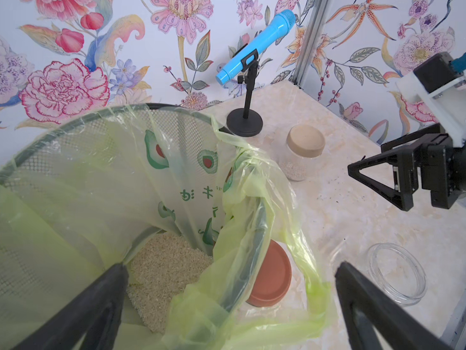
the beige lid at (306, 142) grip opening: 8.1 cm
estimated depth of the black stand at (245, 122): 64.3 cm
the beige lid at (306, 142) observed depth: 46.6 cm
